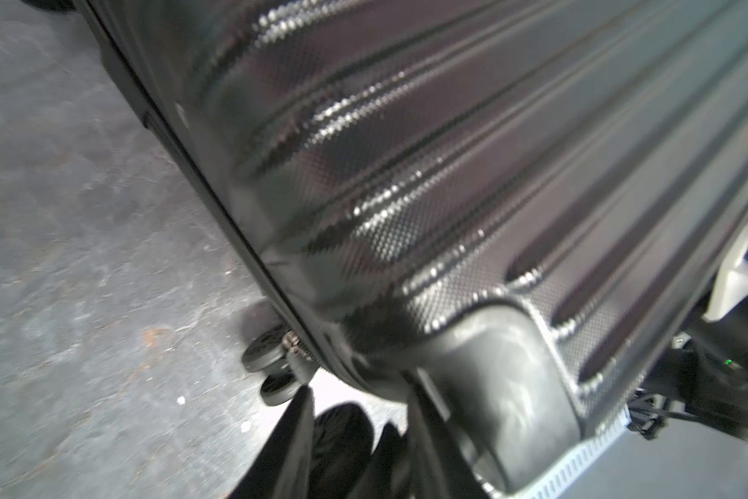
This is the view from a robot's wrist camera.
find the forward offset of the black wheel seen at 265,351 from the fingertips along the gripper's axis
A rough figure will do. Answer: Still 0.11m.
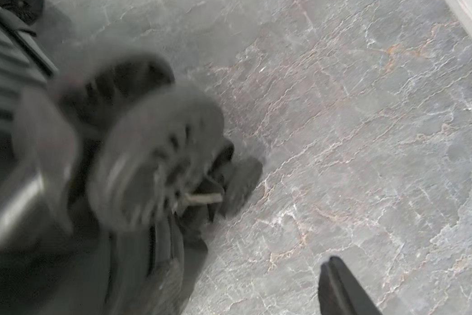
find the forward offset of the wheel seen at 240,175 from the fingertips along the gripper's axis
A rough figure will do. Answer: Still 0.16m.
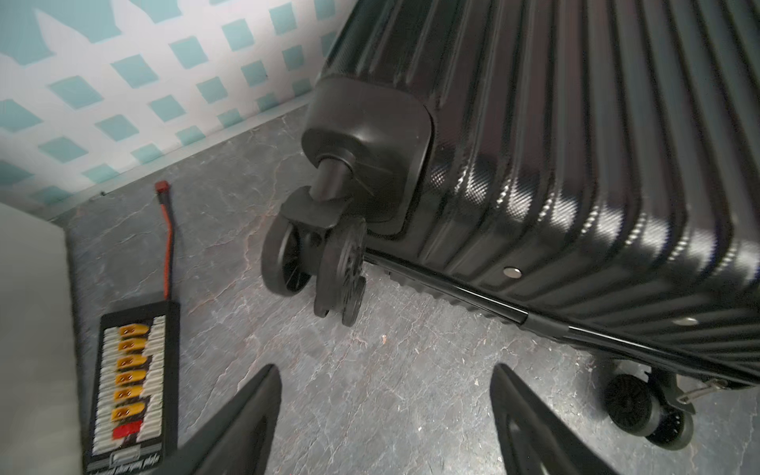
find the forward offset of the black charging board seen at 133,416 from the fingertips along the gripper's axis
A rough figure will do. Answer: Still 0.09m.
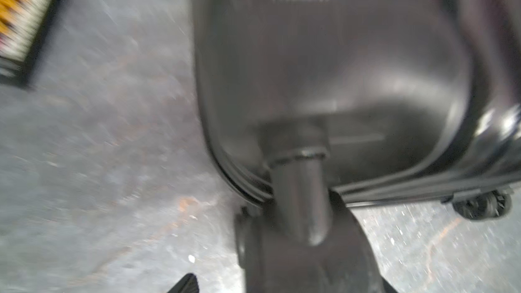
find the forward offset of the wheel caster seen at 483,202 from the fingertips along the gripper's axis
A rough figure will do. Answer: Still 0.18m.
